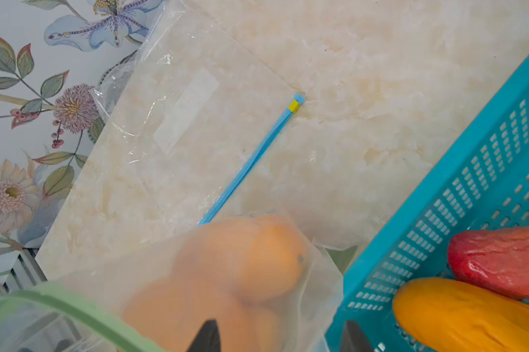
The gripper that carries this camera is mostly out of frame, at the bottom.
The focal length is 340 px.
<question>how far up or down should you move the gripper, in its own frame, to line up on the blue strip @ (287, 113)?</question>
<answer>down: 2.5 in</answer>
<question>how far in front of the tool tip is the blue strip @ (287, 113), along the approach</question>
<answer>13.9 in</answer>
